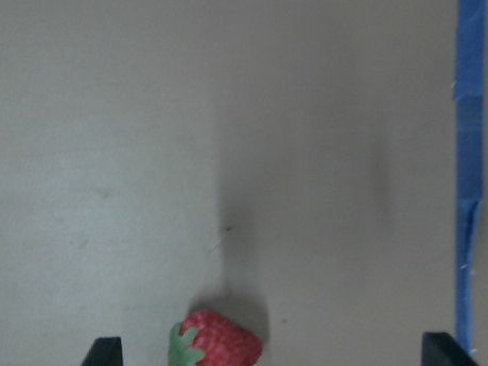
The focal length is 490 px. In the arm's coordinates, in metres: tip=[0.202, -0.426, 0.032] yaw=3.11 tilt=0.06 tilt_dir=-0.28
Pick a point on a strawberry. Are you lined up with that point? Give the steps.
Strawberry: at (214, 354)
Going straight down, the gripper lands at: (268, 303)
Gap right in the picture ≈ -0.020 m
Gap up in the picture ≈ -0.011 m
Picture right, in the arm's axes = (cos(yaw), sin(yaw)) = (cos(3.11), sin(3.11)) = (-1.000, 0.032)
Picture up, in the arm's axes = (-sin(yaw), cos(yaw)) = (-0.032, -1.000)
Move = gap right × picture right + gap up × picture up = -0.020 × (-1.000, 0.032) + (-0.011) × (-0.032, -1.000) = (0.020, 0.010) m
New position = tip + move = (0.202, -0.426) + (0.020, 0.010) = (0.222, -0.416) m
Length of the move = √(0.020² + 0.010²) = 0.022 m
Lined up (within 0.02 m)? 0.022 ≥ 0.02, so no
